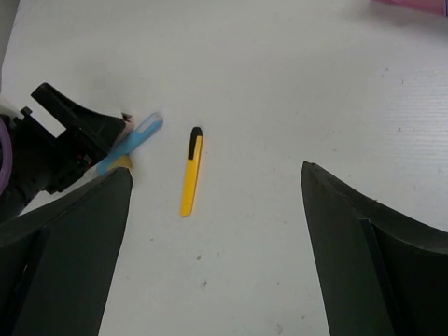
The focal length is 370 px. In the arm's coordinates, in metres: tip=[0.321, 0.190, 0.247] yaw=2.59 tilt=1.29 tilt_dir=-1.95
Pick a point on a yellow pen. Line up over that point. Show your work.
Yellow pen: pixel (194, 152)
Spot straight below the gripper: (351, 221)
Offset right in the picture ≈ -0.163 m
Offset up in the picture ≈ 0.088 m
Picture right, in the arm's axes = (cos(yaw), sin(yaw)) = (cos(2.59), sin(2.59)) = (-0.852, 0.524)
Picture up, in the arm's axes = (-sin(yaw), cos(yaw)) = (-0.524, -0.852)
Move = offset right × picture right + offset up × picture up = -0.163 × (-0.852, 0.524) + 0.088 × (-0.524, -0.852) = (0.093, -0.160) m
New position = tip + move = (0.321, 0.190) + (0.093, -0.160) = (0.414, 0.030) m
Length of the move = √(0.093² + (-0.160)²) = 0.185 m
Lined up to begin with (within 0.02 m)? 0.185 ≥ 0.02, so no
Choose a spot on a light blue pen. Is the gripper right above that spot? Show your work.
Light blue pen: pixel (148, 127)
Spot straight below the gripper: (351, 221)
Offset right in the picture ≈ -0.230 m
Offset up in the picture ≈ 0.130 m
Picture right, in the arm's axes = (cos(yaw), sin(yaw)) = (cos(2.59), sin(2.59)) = (-0.852, 0.524)
Picture up, in the arm's axes = (-sin(yaw), cos(yaw)) = (-0.524, -0.852)
Move = offset right × picture right + offset up × picture up = -0.230 × (-0.852, 0.524) + 0.130 × (-0.524, -0.852) = (0.128, -0.231) m
New position = tip + move = (0.321, 0.190) + (0.128, -0.231) = (0.449, -0.041) m
Length of the move = √(0.128² + (-0.231)²) = 0.264 m
Lined up (within 0.02 m)? 0.264 ≥ 0.02, so no
